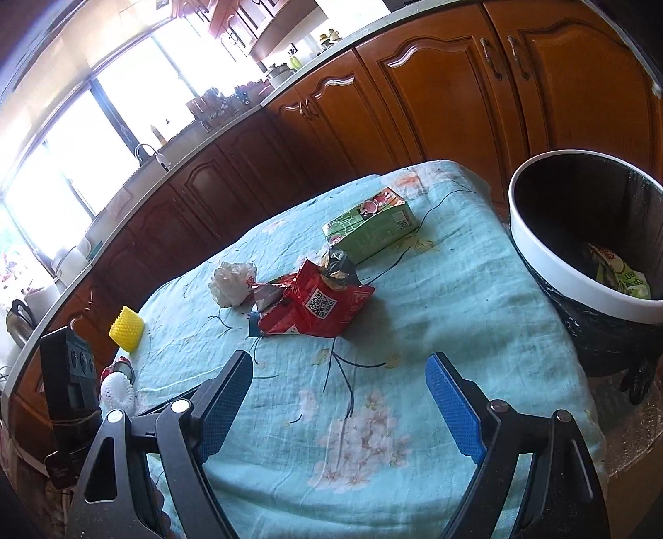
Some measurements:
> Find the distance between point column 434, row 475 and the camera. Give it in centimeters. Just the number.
9.5
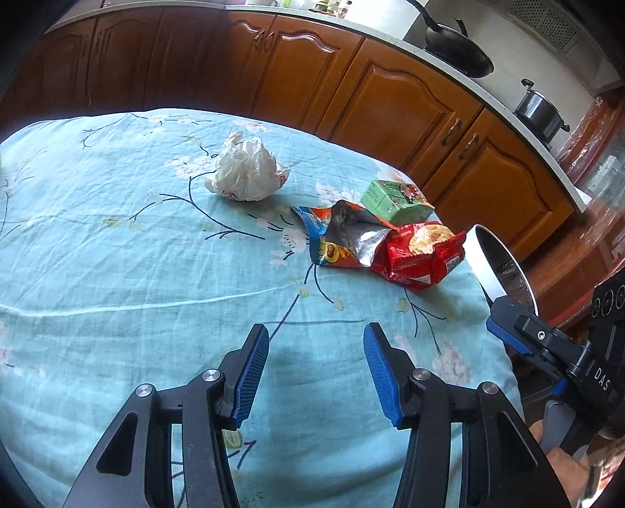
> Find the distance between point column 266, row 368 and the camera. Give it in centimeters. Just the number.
12.2
